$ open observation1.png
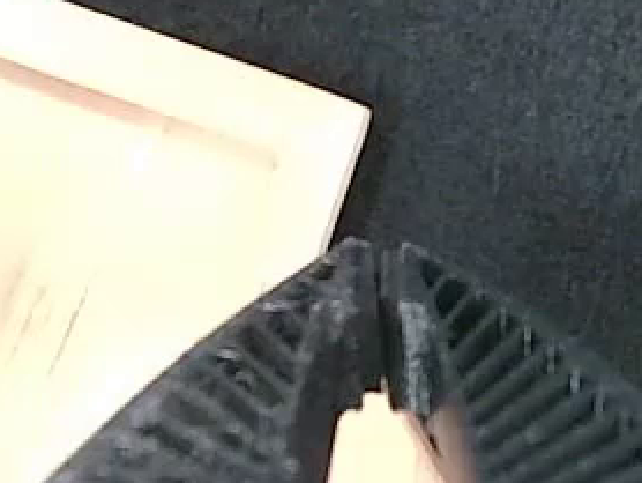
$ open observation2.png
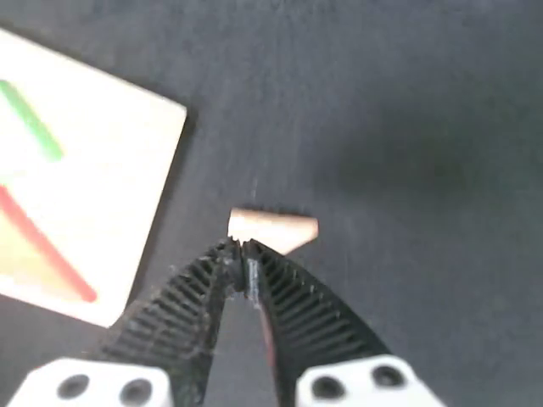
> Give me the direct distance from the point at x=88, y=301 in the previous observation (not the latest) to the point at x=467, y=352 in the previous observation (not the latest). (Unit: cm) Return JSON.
{"estimate_cm": 6}
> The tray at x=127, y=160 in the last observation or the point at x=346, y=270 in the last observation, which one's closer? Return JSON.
{"estimate": "tray at x=127, y=160 in the last observation"}
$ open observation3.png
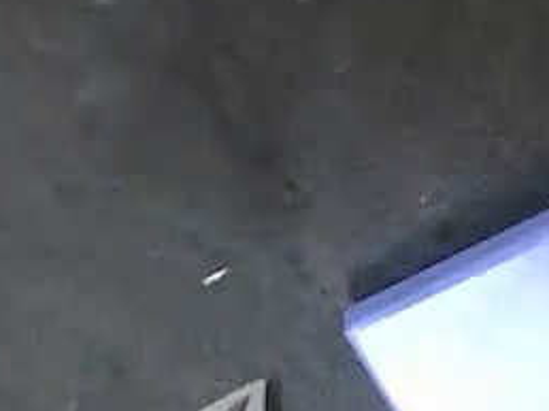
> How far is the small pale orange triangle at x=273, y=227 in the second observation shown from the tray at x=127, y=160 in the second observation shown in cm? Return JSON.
{"estimate_cm": 6}
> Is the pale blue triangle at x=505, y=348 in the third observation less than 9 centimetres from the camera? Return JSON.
{"estimate": false}
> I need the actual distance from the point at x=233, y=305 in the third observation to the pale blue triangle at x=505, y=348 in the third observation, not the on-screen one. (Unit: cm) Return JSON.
{"estimate_cm": 4}
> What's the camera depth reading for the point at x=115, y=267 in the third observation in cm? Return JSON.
{"estimate_cm": 16}
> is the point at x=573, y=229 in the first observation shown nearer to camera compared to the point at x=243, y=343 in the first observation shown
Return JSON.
{"estimate": false}
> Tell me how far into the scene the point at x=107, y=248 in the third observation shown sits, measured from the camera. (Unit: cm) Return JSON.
{"estimate_cm": 16}
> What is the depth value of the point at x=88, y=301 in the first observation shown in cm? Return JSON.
{"estimate_cm": 16}
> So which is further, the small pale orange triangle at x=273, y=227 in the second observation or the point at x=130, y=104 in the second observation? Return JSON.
{"estimate": "small pale orange triangle at x=273, y=227 in the second observation"}
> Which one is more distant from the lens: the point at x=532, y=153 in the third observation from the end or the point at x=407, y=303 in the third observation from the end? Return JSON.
{"estimate": "point at x=532, y=153 in the third observation from the end"}
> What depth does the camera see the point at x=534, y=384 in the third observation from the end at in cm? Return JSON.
{"estimate_cm": 11}
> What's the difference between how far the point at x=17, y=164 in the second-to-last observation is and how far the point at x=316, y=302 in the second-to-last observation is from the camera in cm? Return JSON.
{"estimate_cm": 5}
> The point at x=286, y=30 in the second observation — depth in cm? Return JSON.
{"estimate_cm": 11}
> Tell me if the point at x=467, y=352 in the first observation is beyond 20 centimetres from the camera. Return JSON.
{"estimate": false}
